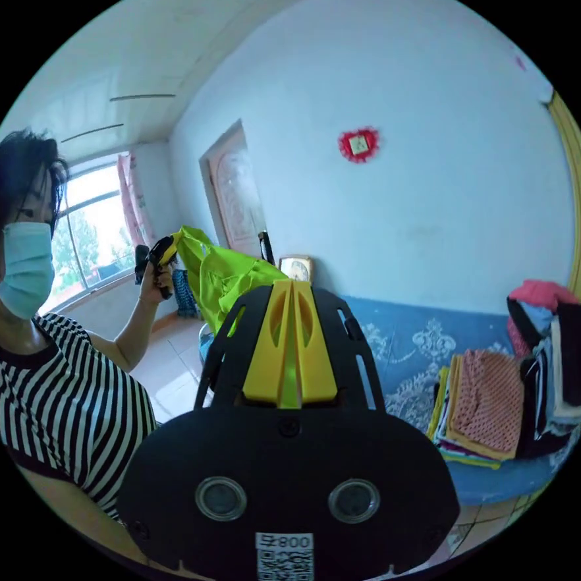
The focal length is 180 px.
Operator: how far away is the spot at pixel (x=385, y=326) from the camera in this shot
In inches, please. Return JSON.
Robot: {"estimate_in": 36.3}
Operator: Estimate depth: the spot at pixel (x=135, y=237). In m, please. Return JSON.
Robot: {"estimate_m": 2.242}
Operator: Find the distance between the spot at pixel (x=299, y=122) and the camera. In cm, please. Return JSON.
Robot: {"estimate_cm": 92.3}
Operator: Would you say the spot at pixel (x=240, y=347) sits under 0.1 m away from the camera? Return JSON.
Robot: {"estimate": true}
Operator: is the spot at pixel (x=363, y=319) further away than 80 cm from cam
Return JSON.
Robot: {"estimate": true}
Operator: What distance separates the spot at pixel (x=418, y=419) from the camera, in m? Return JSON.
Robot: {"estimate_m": 0.443}
